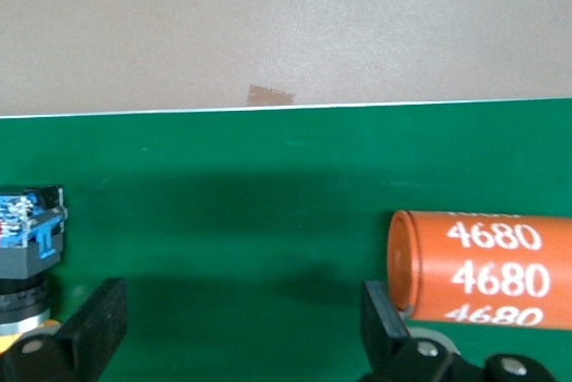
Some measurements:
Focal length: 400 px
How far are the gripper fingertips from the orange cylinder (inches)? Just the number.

3.9

